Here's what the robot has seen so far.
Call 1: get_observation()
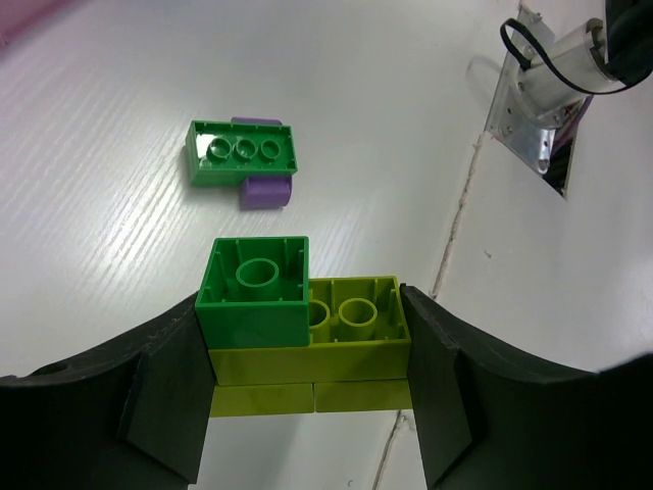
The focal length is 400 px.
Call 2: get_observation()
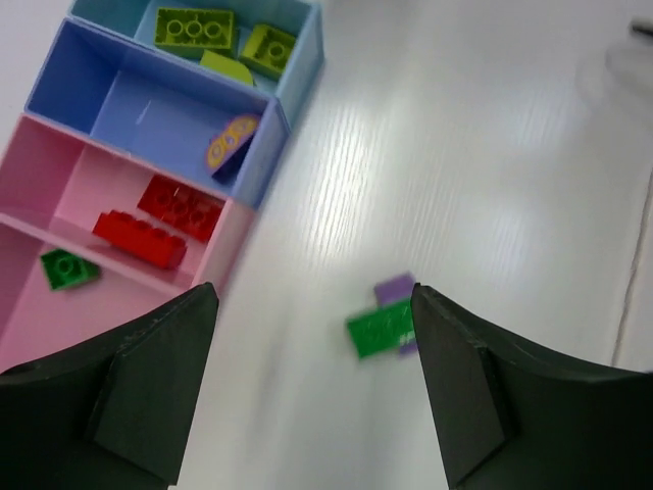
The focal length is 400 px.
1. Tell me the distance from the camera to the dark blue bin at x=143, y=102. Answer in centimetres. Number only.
34.8
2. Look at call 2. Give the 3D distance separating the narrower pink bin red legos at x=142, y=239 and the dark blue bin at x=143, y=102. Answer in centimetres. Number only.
12.7
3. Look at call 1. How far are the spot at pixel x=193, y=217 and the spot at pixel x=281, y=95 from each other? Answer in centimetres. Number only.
11.8
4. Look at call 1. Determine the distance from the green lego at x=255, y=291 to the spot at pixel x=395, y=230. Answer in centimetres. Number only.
22.0
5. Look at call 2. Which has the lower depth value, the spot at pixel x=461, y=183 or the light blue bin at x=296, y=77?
light blue bin at x=296, y=77
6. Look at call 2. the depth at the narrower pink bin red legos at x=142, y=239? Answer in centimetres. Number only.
31.1
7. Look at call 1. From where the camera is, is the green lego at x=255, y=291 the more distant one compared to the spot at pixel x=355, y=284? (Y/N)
N
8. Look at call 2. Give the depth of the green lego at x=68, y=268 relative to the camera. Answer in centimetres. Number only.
33.0
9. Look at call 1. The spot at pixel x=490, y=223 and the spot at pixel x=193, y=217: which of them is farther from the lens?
spot at pixel x=490, y=223
